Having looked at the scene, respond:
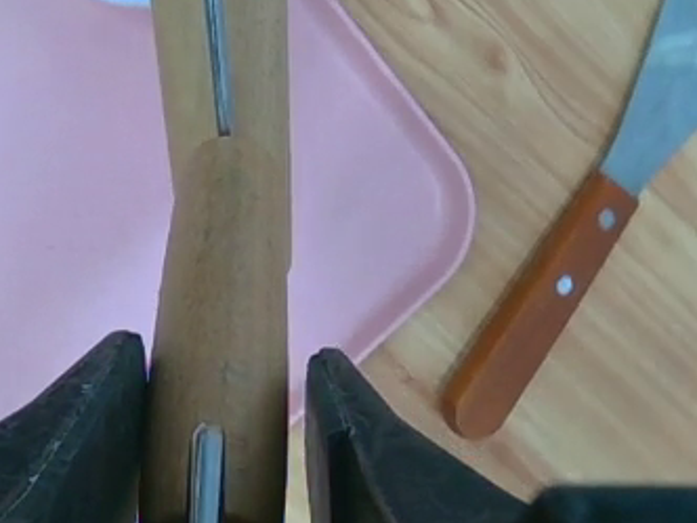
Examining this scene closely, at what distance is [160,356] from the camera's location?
0.14 meters

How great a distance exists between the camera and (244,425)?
0.405ft

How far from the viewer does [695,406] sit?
41.1 centimetres

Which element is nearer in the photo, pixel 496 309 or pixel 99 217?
pixel 99 217

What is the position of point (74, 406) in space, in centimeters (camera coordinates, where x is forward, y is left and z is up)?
(11.0, 3.4, -1.8)

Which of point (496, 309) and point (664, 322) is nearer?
point (496, 309)

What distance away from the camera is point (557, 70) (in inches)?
13.97

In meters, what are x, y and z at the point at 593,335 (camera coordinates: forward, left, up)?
(0.386, -0.101, -0.030)

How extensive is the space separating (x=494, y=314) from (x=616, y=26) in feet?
0.40

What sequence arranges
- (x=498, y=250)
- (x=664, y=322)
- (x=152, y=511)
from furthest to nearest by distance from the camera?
(x=664, y=322) → (x=498, y=250) → (x=152, y=511)

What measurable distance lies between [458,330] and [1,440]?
11.02 inches

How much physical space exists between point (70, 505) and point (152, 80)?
0.763ft

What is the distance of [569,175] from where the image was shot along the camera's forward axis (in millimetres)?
366

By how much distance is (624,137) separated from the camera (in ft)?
1.20

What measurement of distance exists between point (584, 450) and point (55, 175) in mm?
249

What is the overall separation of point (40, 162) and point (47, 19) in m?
0.05

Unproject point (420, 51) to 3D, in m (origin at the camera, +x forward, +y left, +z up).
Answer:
(0.335, -0.026, 0.077)

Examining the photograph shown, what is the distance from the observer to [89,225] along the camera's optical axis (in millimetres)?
308

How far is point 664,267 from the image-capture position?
390 millimetres

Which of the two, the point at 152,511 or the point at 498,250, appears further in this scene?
the point at 498,250

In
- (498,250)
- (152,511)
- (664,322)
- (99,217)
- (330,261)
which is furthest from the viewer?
(664,322)

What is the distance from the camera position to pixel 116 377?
4.81 inches

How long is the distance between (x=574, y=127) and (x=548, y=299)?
68mm
